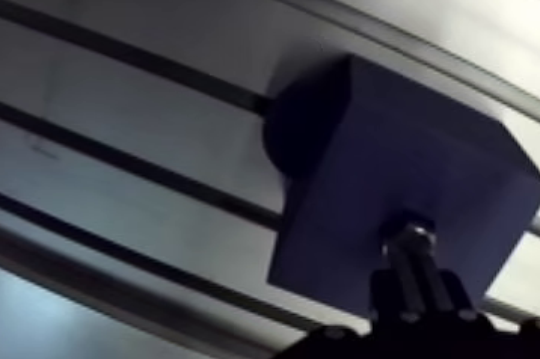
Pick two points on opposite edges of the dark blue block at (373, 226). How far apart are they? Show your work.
Physical size ≈ 9.0 cm
Edges: (337, 306), (435, 92)
Size in the image = √((435 − 337)² + (306 − 92)²) = 235 px
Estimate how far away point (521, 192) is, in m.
0.184
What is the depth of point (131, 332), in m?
0.293
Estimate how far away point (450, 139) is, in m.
0.178
